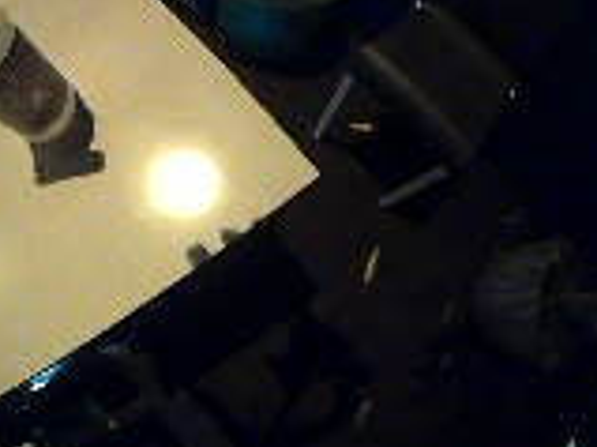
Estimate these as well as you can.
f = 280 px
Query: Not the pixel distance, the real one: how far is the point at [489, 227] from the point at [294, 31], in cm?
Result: 122.0cm
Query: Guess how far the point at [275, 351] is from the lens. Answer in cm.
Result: 99.3cm
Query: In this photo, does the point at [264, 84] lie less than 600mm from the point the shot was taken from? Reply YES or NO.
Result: NO
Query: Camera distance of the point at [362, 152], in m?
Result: 1.159m
